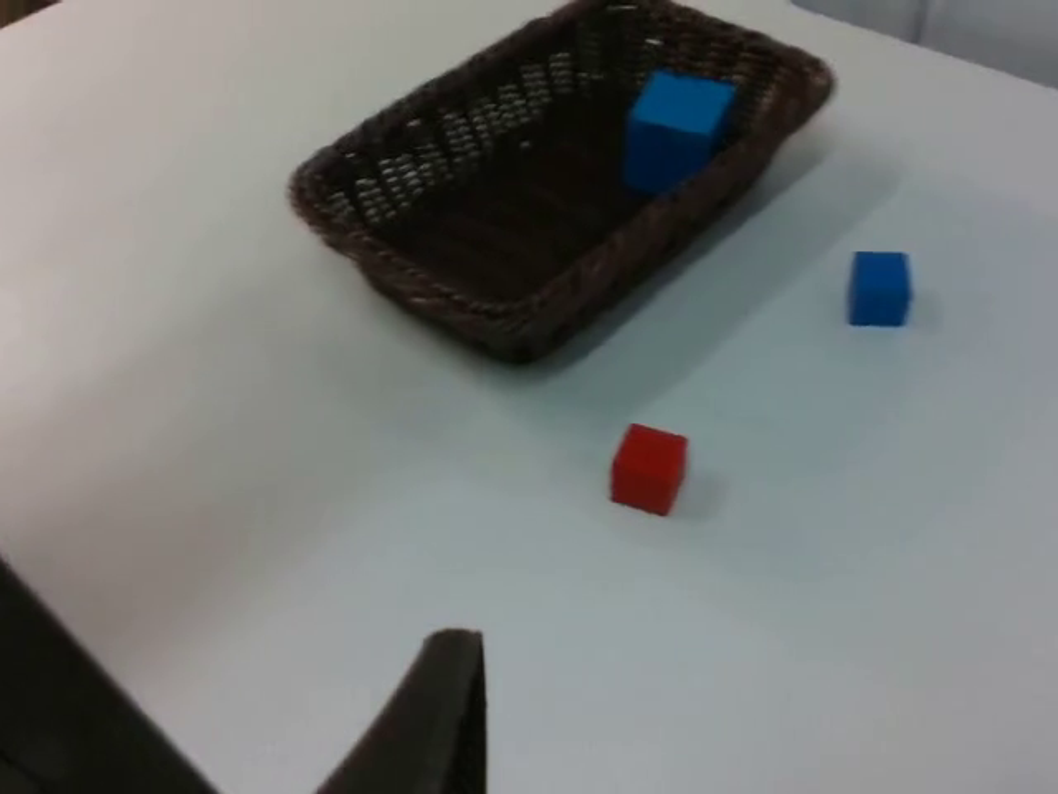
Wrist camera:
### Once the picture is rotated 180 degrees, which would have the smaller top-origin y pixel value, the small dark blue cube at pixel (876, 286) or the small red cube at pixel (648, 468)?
The small red cube

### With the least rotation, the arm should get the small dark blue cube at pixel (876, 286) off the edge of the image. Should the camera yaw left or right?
Left

